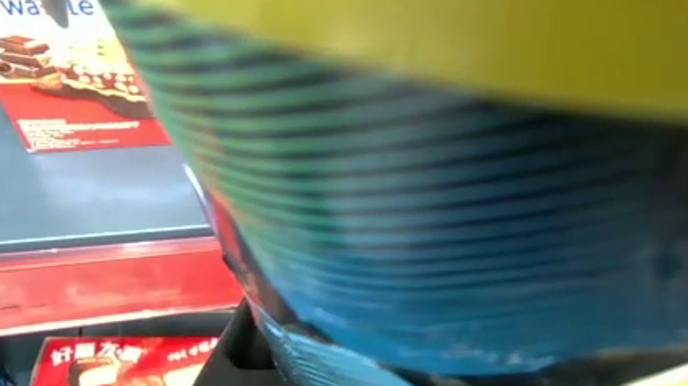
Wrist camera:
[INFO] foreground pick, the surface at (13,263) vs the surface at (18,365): The surface at (13,263).
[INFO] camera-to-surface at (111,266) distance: 10.8 inches.
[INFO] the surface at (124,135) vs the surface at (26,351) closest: The surface at (124,135).
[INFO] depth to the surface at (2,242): 10.6 inches.
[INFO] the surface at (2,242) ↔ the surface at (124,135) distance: 3.1 inches.
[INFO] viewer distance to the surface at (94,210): 11.2 inches.
